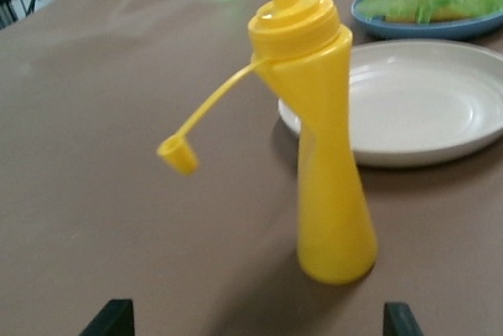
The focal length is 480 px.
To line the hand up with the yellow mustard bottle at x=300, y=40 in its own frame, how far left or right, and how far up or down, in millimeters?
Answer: Right: 14 mm; up: 98 mm
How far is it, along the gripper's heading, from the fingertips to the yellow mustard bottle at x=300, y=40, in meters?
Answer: 0.050 m
